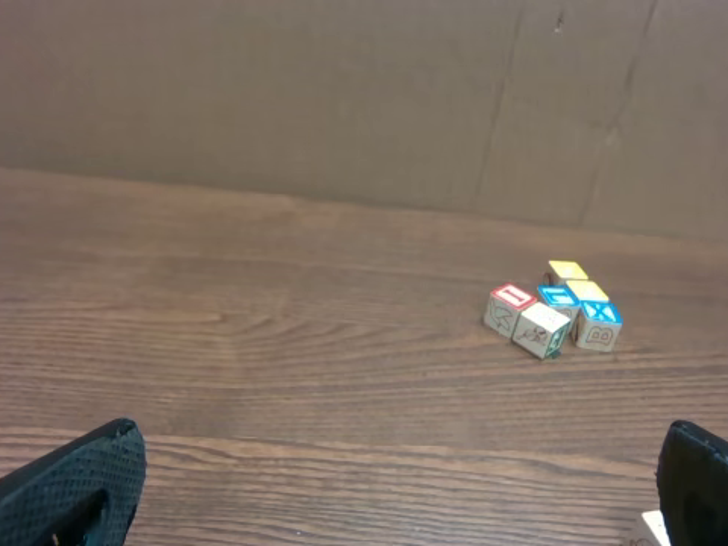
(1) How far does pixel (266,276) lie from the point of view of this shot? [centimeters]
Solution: 45.0 cm
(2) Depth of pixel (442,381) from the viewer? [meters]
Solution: 0.353 m
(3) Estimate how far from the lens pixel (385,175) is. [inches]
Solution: 23.5 in
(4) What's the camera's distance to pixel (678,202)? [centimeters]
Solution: 61.4 cm
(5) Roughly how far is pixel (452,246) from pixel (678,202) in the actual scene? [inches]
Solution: 12.8 in
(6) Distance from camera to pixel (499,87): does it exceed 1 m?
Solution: no
